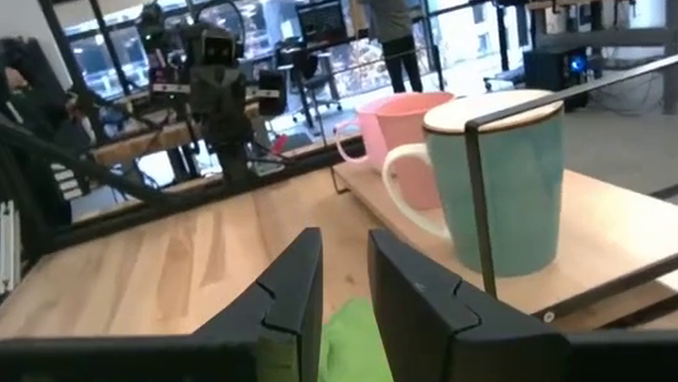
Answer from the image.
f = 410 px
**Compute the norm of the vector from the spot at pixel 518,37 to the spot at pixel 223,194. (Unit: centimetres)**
About 425.5 cm

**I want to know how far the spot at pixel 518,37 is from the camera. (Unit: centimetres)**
About 416.3 cm

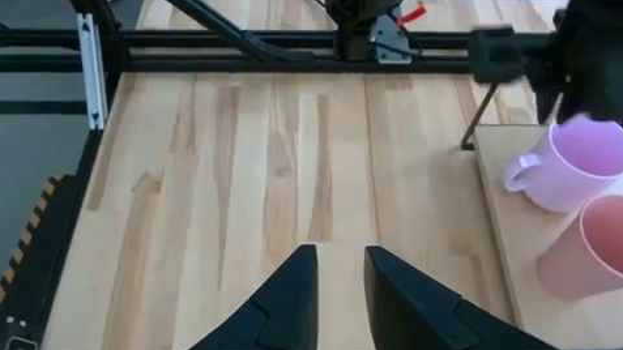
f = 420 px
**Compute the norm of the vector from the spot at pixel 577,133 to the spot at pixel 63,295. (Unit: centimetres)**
About 59.6 cm

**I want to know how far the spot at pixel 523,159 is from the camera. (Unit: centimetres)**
About 47.3 cm

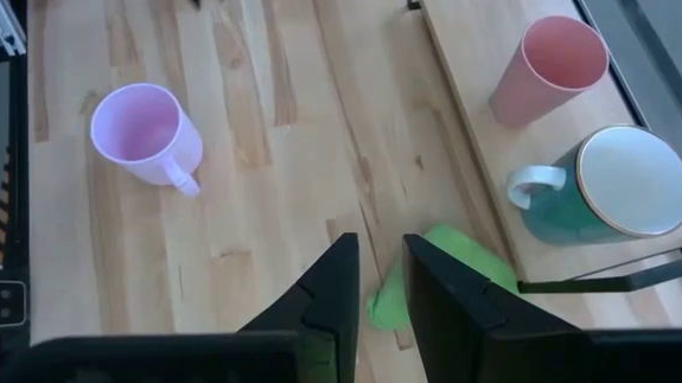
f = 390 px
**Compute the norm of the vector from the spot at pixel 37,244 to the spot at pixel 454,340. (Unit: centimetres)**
About 50.2 cm

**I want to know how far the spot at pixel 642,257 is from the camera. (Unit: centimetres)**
About 39.7 cm

